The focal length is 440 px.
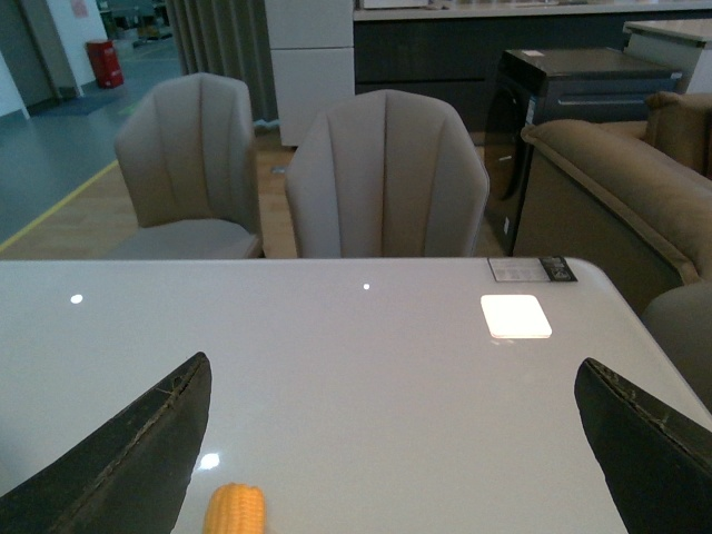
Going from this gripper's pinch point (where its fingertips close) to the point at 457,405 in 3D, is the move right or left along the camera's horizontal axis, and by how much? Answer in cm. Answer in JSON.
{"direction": "right", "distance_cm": 11.4}

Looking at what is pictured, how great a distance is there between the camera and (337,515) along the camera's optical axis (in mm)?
415

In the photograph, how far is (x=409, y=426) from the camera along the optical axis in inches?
19.99

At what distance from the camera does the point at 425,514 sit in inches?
16.54

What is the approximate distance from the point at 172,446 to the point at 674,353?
2.278ft

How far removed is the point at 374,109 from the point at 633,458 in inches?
39.73

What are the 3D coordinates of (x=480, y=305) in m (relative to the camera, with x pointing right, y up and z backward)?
(0.197, -0.053, -0.704)

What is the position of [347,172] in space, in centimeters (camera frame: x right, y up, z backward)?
(-2.0, 23.0, -102.6)

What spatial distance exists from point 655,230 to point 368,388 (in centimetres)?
88.0

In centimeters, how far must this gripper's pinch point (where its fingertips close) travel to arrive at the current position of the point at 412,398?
46.7

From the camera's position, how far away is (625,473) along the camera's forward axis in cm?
8.3

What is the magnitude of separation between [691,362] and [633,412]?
625mm

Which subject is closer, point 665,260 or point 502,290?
point 502,290

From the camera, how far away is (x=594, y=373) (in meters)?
0.09

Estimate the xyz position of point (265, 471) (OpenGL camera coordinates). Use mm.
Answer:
(-94, -205, -454)

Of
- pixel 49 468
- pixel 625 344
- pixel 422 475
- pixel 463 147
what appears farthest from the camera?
pixel 463 147

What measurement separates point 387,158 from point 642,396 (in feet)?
3.24

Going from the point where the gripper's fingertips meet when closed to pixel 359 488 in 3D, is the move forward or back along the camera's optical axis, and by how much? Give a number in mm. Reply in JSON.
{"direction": "forward", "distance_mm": 341}

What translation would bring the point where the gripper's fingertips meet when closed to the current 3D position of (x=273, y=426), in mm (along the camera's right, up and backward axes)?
(-103, -155, -407)

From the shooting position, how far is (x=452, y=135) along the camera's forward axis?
98.5 cm

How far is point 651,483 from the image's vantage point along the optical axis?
0.254 feet

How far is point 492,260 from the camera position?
82.1 cm

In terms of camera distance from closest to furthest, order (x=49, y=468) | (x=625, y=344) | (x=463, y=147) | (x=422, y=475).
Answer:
(x=49, y=468) < (x=422, y=475) < (x=625, y=344) < (x=463, y=147)

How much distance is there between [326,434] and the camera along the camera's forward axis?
1.636 ft

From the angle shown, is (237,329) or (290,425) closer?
(290,425)

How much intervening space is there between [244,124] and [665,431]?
1312mm
